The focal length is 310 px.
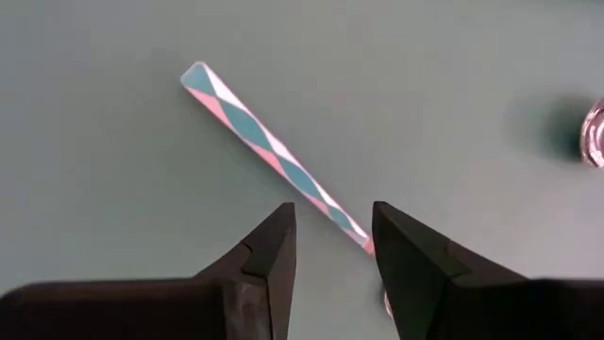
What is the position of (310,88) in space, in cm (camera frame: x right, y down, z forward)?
(0.4, -3.4, 12.7)

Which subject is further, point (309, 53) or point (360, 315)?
point (360, 315)

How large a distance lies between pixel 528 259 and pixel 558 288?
0.573 feet

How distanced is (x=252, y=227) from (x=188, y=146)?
41 mm

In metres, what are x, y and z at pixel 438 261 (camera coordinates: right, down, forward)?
(0.029, 0.019, 0.065)

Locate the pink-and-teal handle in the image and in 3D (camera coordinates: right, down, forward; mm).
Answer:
(260,145), at (-16, -9, 119)

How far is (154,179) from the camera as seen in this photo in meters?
0.115

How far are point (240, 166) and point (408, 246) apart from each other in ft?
0.240

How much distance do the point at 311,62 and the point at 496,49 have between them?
9.6cm

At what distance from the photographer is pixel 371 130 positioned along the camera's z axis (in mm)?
137

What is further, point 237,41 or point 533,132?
point 533,132

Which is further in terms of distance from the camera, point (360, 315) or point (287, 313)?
point (360, 315)

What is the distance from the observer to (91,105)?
0.106 m

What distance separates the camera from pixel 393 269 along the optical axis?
0.279 feet

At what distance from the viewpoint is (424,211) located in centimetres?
15.1

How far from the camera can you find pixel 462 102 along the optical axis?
0.488ft

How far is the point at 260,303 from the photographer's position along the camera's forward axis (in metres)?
0.055

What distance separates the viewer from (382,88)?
136 millimetres
